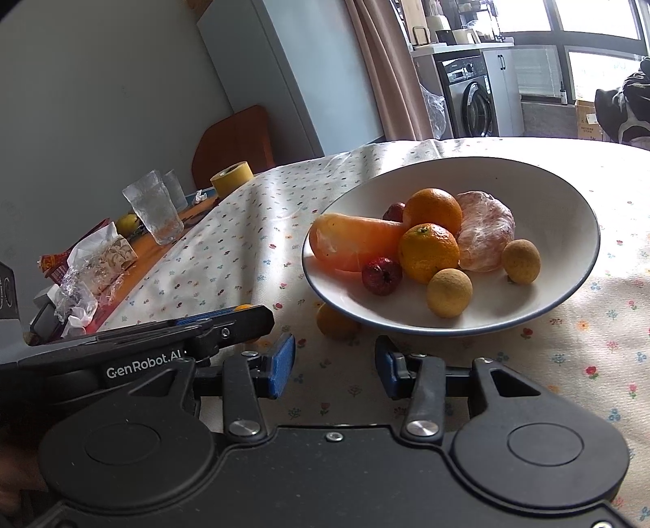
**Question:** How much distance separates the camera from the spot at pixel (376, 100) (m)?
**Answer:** Roughly 1.063 meters

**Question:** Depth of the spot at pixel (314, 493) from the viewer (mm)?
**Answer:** Roughly 40 millimeters

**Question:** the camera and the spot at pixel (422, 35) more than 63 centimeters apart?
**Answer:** Yes

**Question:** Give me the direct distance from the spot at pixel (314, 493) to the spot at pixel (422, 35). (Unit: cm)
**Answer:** Roughly 183.7 centimeters

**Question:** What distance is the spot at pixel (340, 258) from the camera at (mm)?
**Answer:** Roughly 189 millimeters

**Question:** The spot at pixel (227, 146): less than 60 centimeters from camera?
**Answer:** No

